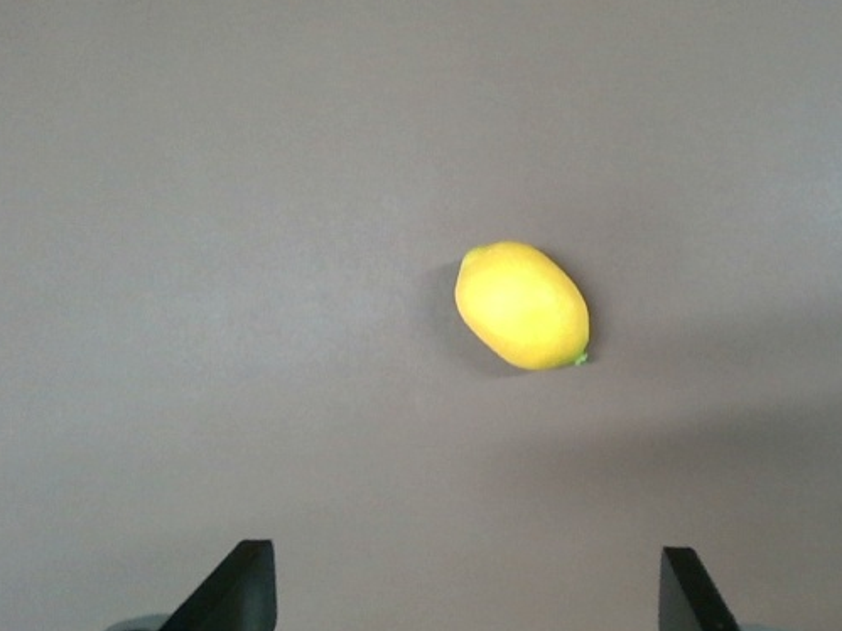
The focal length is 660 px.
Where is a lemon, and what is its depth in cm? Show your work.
Location: (517, 299)
Endpoints: (456, 305), (584, 305)
Size in pixels = 584 − 456 = 128 px
Physical size ≈ 7.3 cm
Depth = focal length × physical size ÷ size in pixels = 660 × 7.3 ÷ 128 = 37.6 cm
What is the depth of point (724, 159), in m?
0.412
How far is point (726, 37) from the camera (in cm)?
41.0
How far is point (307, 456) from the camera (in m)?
0.422
